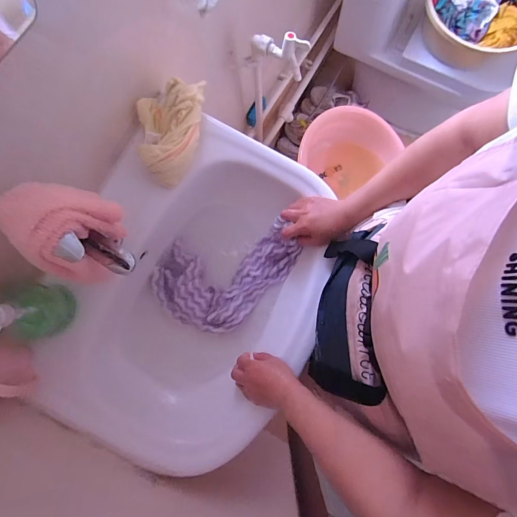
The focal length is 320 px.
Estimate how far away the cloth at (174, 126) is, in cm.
54.4
